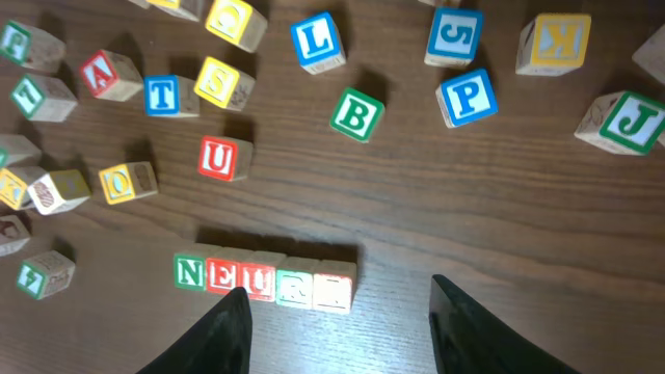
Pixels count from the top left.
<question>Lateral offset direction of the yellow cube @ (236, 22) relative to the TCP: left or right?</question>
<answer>left</answer>
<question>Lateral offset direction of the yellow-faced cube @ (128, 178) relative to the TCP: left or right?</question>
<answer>left</answer>
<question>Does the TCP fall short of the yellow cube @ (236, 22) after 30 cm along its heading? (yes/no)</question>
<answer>no</answer>
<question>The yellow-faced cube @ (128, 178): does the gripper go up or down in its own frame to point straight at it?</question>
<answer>down</answer>
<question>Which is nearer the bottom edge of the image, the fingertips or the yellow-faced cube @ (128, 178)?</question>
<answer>the fingertips</answer>
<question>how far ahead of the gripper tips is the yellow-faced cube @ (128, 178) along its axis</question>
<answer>approx. 18.6 cm</answer>
